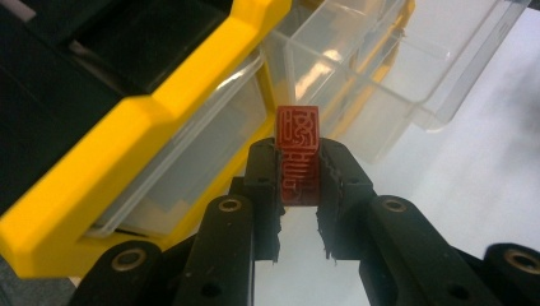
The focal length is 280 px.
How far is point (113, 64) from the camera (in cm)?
12.2
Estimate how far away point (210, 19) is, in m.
0.12
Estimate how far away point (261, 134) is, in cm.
20.4
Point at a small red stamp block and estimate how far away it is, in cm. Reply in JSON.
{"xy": [297, 120], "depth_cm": 10.9}
